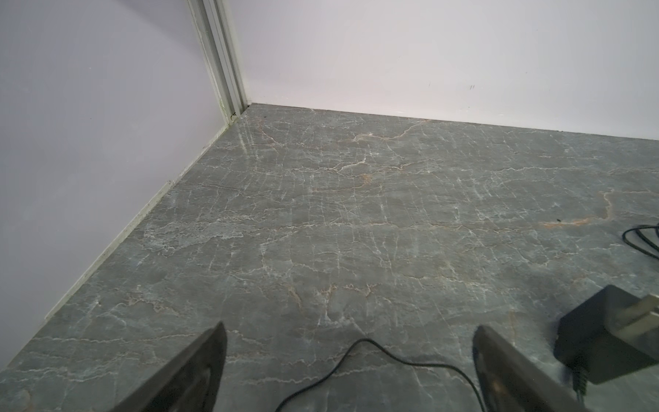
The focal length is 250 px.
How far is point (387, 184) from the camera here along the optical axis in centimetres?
28.8

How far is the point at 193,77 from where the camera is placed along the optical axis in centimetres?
37.7

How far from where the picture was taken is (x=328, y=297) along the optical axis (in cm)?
20.1

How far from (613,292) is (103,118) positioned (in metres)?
0.445

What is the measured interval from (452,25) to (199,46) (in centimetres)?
36.9

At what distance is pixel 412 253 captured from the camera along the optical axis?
22.4cm

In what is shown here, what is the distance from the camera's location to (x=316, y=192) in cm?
28.3

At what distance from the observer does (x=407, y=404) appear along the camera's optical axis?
6.01 inches

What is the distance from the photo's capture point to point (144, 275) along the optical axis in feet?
0.727

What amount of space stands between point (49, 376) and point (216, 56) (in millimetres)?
396

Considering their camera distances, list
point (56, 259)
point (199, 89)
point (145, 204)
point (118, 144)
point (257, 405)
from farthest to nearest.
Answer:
point (199, 89) → point (145, 204) → point (118, 144) → point (56, 259) → point (257, 405)

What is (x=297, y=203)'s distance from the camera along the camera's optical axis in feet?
0.894

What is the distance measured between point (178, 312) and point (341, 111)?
13.32 inches

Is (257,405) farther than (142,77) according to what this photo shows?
No

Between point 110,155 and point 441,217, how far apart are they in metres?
0.358

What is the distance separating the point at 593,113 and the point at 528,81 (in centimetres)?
11.2

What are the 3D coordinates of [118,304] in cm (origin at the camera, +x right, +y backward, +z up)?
(-16.5, -20.6, -7.2)

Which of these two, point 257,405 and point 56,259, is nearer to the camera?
point 257,405

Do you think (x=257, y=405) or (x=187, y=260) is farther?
(x=187, y=260)

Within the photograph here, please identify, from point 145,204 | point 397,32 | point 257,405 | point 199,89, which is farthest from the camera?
point 199,89

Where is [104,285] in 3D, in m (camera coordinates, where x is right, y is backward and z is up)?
(-0.186, -0.218, -0.061)

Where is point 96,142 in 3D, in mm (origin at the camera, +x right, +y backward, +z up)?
(-237, -267, 61)

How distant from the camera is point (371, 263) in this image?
219 millimetres
